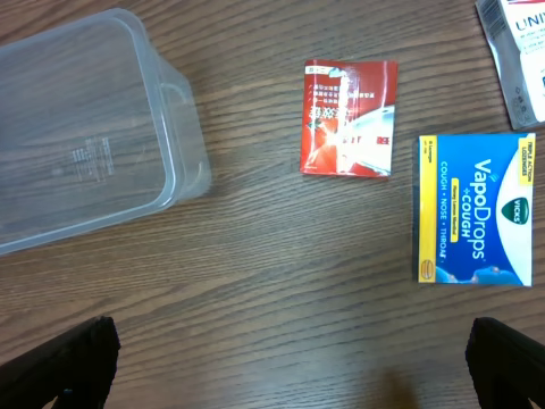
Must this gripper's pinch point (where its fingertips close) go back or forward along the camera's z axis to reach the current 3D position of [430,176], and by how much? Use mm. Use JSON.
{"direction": "forward", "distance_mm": 177}

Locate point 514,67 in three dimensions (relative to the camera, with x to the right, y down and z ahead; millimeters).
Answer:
(175, -99, 256)

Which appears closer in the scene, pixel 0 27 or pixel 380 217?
pixel 380 217

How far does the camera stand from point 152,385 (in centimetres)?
35.4

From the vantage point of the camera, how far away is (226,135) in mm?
330

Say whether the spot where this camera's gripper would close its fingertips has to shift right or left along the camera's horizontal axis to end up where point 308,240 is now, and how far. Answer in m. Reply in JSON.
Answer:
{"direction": "right", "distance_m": 0.028}

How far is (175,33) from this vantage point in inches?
13.17

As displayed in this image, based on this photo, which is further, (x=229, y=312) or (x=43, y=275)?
(x=43, y=275)

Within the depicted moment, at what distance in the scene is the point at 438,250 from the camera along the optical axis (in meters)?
0.27

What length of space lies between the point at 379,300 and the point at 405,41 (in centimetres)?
21.7

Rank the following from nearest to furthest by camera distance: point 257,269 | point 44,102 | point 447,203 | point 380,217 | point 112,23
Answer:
point 112,23
point 447,203
point 380,217
point 257,269
point 44,102

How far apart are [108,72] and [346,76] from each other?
22.2cm

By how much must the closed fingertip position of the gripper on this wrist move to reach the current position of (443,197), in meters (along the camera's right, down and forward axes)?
(0.125, -0.040, 0.176)

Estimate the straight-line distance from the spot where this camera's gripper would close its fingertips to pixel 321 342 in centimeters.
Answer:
24.5

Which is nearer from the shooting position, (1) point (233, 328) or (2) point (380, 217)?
(2) point (380, 217)

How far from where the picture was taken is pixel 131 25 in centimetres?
23.5

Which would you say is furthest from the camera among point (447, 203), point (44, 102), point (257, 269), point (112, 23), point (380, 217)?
point (44, 102)

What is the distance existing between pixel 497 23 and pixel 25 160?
1.417 feet

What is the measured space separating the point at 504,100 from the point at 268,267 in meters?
0.24

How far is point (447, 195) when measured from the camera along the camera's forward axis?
0.885 feet

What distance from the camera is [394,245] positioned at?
306 millimetres

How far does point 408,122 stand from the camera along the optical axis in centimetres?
29.9

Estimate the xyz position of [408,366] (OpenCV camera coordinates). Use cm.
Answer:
(11.6, 13.8, 30.8)

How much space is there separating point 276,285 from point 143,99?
209 millimetres

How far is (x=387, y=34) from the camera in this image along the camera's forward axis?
30.0 centimetres

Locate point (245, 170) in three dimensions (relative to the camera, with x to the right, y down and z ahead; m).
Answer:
(-0.023, -0.030, 0.328)

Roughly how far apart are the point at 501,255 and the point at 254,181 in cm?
20.3
